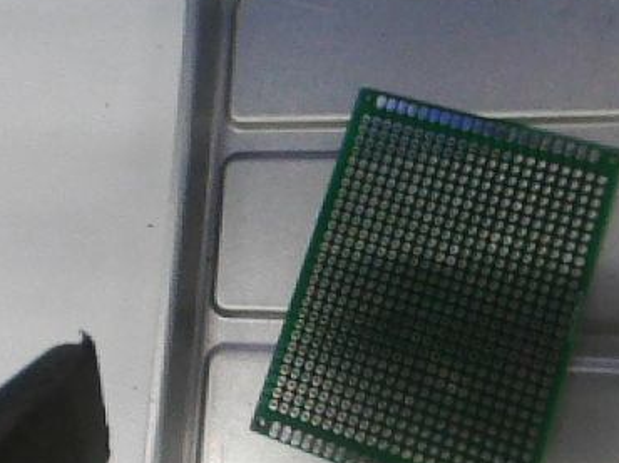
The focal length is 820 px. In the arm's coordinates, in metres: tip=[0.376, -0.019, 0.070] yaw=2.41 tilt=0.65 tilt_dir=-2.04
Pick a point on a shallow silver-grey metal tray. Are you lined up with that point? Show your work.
Shallow silver-grey metal tray: at (201, 290)
Where the gripper would land if lowered vertically: (431, 393)
Gap right in the picture ≈ -0.053 m
Gap up in the picture ≈ 0.024 m
Picture right, in the arm's axes = (cos(yaw), sin(yaw)) = (cos(2.41), sin(2.41)) = (-0.744, 0.668)
Picture up, in the arm's axes = (-sin(yaw), cos(yaw)) = (-0.668, -0.744)
Move = gap right × picture right + gap up × picture up = -0.053 × (-0.744, 0.668) + 0.024 × (-0.668, -0.744) = (0.023, -0.053) m
New position = tip + move = (0.376, -0.019) + (0.023, -0.053) = (0.399, -0.072) m
Distance to move = √(0.023² + (-0.053)²) = 0.058 m
Lined up (within 0.02 m)? 0.058 ≥ 0.02, so no
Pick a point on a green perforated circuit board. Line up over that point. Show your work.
Green perforated circuit board: at (440, 305)
Where the gripper would land if lowered vertically: (431, 393)
Gap right in the picture ≈ 0.003 m
Gap up in the picture ≈ 0.019 m
Picture right, in the arm's axes = (cos(yaw), sin(yaw)) = (cos(2.41), sin(2.41)) = (-0.744, 0.668)
Picture up, in the arm's axes = (-sin(yaw), cos(yaw)) = (-0.668, -0.744)
Move = gap right × picture right + gap up × picture up = 0.003 × (-0.744, 0.668) + 0.019 × (-0.668, -0.744) = (-0.015, -0.012) m
New position = tip + move = (0.376, -0.019) + (-0.015, -0.012) = (0.361, -0.031) m
Distance to move = √((-0.015)² + (-0.012)²) = 0.019 m
Lined up already (within 0.02 m)? 0.019 < 0.02, so yes
